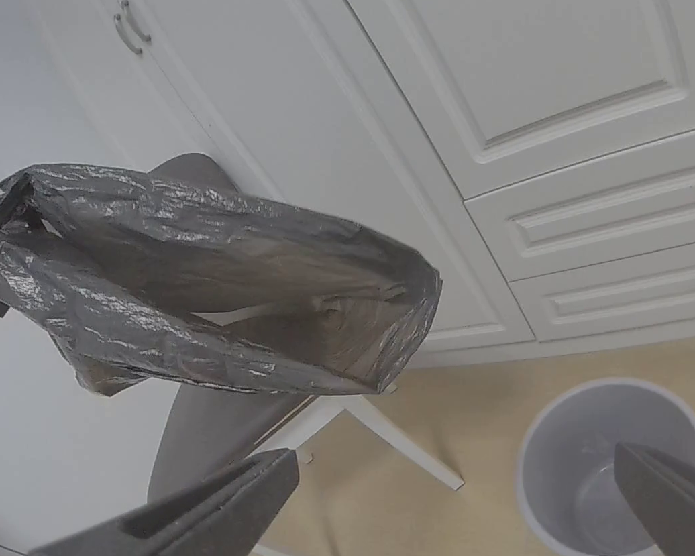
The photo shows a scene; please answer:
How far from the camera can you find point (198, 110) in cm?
64.1

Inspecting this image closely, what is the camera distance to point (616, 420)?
0.367 meters

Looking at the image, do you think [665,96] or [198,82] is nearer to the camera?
[665,96]

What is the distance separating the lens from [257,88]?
546mm

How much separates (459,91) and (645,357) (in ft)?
2.019

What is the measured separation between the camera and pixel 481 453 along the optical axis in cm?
63.8

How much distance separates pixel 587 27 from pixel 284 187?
56.5 cm

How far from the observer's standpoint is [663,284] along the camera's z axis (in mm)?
418

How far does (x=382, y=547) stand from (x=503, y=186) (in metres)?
0.740

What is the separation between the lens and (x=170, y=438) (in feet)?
1.685

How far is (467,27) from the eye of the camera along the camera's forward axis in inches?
13.56

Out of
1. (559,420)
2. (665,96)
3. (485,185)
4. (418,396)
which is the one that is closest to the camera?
(665,96)

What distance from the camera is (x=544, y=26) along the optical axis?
0.979 feet

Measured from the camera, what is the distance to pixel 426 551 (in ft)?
1.821

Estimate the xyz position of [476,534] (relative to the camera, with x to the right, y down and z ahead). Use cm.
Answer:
(20.9, 47.8, 51.7)

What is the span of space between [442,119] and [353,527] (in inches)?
33.19

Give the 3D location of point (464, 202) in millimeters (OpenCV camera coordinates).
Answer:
(180, -119, 515)

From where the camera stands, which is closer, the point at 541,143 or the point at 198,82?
the point at 541,143

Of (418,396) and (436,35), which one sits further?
(418,396)

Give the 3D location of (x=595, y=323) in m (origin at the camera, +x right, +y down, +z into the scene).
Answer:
(0.468, 0.090, 0.547)

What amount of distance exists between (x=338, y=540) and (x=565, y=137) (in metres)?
0.916

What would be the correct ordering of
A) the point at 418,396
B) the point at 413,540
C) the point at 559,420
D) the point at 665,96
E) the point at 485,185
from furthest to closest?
the point at 418,396 → the point at 413,540 → the point at 485,185 → the point at 559,420 → the point at 665,96

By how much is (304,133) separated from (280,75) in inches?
4.02
